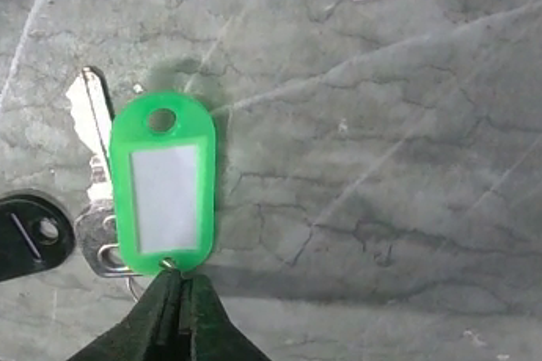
Working right-to-left across the frame, which of the black plastic tag at (10, 237) and the green tag at (162, 145) gets handled last, the black plastic tag at (10, 237) or the green tag at (162, 145)? Answer: the black plastic tag
Looking from the camera, where would a wedge on the black plastic tag at (10, 237) stop it from drifting sideways into the green tag at (162, 145), right or left? Answer: right
